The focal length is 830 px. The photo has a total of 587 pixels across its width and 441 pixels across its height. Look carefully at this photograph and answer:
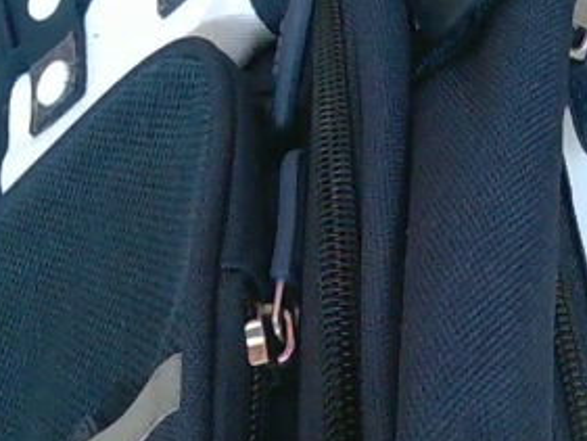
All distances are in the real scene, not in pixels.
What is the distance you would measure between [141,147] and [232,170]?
0.107 feet

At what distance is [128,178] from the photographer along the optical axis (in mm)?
186

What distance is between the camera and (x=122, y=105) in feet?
0.62

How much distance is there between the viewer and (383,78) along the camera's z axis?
13.3 cm

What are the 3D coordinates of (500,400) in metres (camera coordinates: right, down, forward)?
(0.026, 0.023, 0.101)

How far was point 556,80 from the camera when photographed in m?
0.12

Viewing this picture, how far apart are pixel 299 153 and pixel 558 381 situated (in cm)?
5.8

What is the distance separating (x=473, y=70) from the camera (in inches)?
4.96

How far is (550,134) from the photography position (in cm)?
11.6

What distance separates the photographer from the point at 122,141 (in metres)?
0.19

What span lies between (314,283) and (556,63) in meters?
0.05

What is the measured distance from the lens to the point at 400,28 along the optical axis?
0.14 m

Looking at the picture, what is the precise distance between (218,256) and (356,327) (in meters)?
0.04

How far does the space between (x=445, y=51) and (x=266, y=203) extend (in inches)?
1.70

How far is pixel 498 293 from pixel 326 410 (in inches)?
1.12

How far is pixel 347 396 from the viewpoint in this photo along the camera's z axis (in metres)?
0.11

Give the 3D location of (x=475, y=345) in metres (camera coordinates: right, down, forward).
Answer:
(0.023, 0.016, 0.103)

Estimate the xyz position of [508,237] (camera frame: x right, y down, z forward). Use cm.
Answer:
(2.9, 0.2, 10.9)
